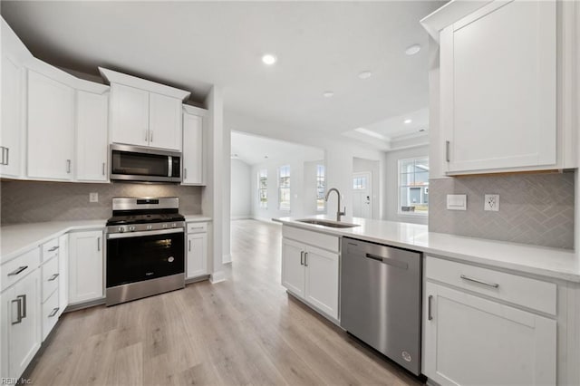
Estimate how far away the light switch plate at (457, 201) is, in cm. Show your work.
Edge pixels: (446, 202), (467, 202)
True size: about 16.4 cm
Size in the image = 467 - 446 = 21 px
Focal length: about 220 px
Distance = focal length * true size / size in the image = 220 * 16.4 / 21 = 171.8 cm
